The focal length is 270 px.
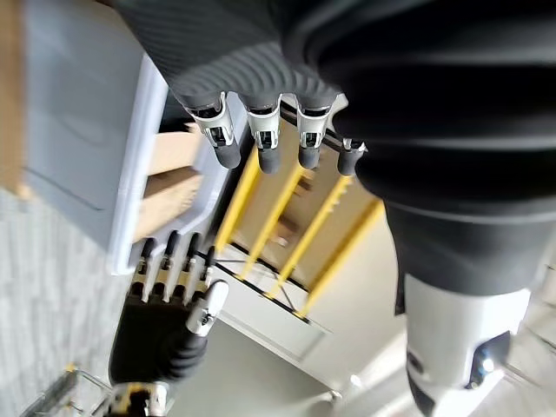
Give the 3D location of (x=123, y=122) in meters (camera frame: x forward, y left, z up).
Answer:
(0.436, 0.257, 0.163)

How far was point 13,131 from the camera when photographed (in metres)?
0.507

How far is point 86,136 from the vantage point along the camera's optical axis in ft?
1.524

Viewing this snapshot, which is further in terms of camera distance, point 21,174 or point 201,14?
point 21,174

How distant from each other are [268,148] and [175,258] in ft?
0.749

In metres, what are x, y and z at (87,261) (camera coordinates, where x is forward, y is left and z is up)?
(1.219, 0.881, -0.165)

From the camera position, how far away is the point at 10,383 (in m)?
1.151

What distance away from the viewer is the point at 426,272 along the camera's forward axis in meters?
0.071

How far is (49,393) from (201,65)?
2.162 metres

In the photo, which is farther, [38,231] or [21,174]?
[38,231]

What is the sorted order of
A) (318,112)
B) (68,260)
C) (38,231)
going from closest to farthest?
(318,112) < (38,231) < (68,260)

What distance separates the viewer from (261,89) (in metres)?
0.092

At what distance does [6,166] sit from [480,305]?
781mm

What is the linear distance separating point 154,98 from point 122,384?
35.1 cm

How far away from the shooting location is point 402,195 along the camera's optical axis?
2.43 inches

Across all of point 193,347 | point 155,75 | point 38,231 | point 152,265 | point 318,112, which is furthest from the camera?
point 38,231

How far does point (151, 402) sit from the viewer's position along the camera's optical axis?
250 millimetres

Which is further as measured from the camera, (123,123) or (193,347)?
(123,123)

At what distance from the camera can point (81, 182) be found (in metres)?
0.498

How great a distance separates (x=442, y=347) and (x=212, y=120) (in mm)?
128

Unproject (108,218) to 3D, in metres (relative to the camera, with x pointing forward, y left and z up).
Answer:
(0.499, 0.323, 0.010)

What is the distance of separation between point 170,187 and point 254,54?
0.597m

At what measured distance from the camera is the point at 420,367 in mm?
84
